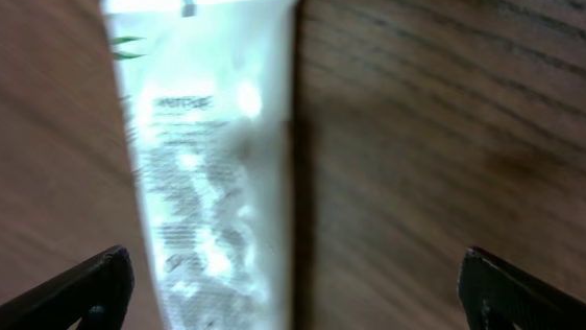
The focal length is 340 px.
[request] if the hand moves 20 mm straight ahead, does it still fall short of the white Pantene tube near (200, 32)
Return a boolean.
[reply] true
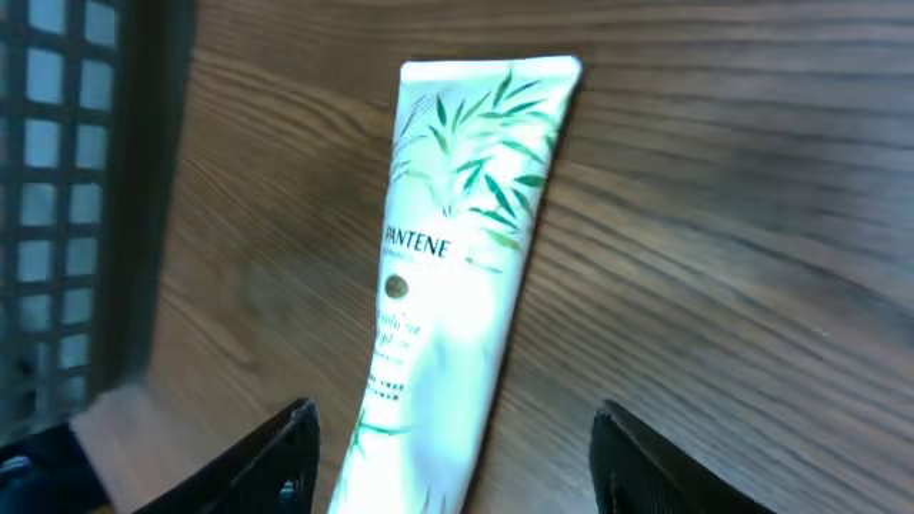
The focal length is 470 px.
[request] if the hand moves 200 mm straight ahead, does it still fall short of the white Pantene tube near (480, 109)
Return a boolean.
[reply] false
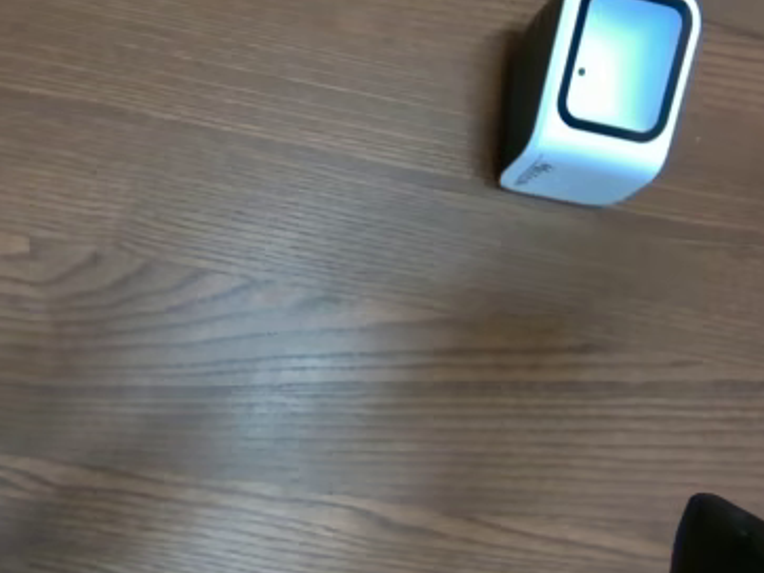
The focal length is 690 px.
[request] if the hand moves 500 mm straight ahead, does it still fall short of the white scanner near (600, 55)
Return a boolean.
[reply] false
